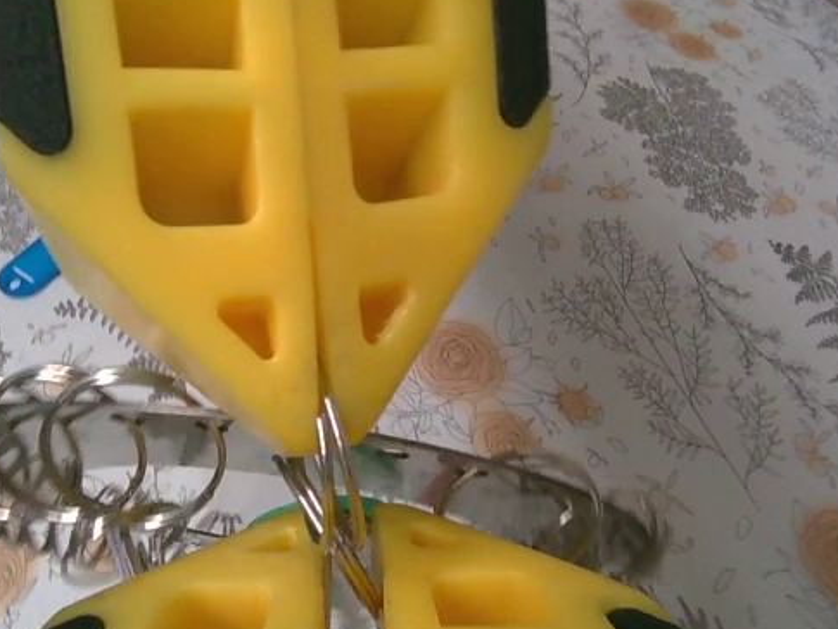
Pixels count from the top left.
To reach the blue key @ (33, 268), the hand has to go left.
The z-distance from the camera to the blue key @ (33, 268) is 306 millimetres.
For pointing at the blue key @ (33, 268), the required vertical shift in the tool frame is down.
